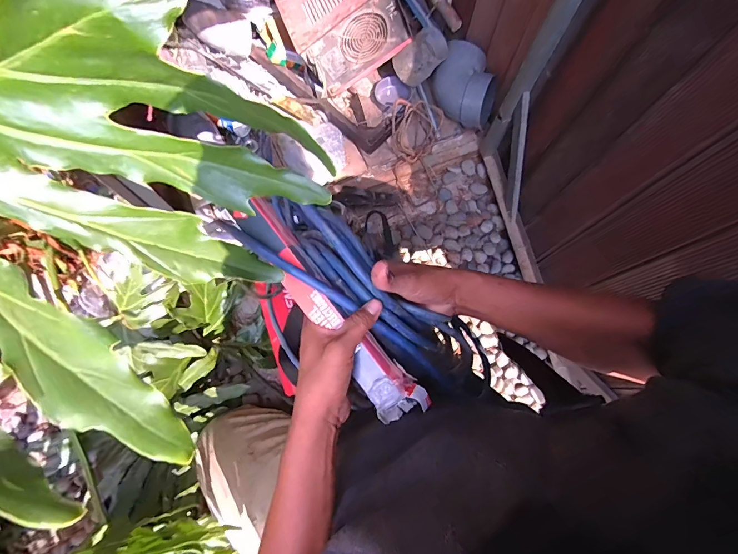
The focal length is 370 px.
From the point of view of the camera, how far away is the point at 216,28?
889 millimetres

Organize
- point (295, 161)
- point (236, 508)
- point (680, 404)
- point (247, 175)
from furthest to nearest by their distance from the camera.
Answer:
point (295, 161)
point (236, 508)
point (247, 175)
point (680, 404)

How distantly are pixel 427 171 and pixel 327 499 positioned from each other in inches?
30.81

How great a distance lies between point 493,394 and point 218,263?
16.26 inches

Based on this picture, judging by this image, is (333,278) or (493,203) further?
(493,203)

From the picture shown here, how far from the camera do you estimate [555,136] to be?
693mm

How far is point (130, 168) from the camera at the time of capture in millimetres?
257

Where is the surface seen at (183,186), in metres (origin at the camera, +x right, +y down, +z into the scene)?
(-0.138, -0.067, 0.275)

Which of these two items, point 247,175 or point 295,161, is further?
point 295,161

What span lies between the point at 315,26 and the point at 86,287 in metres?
0.70

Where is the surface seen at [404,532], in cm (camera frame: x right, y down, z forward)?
(2.3, 16.3, 23.7)

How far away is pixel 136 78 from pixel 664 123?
589mm

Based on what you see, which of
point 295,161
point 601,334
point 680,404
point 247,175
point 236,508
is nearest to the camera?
point 680,404

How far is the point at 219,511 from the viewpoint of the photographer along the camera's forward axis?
56.8 cm

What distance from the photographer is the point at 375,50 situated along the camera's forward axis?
86.4cm

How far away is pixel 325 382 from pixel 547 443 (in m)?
0.20

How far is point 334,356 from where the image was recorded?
1.192 feet

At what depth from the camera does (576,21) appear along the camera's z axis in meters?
0.58

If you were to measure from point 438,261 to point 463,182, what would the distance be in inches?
8.92

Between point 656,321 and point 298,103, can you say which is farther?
point 298,103

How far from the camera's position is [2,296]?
236mm

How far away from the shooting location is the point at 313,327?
1.288ft

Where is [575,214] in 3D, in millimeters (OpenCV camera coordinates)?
(386, -117, 694)
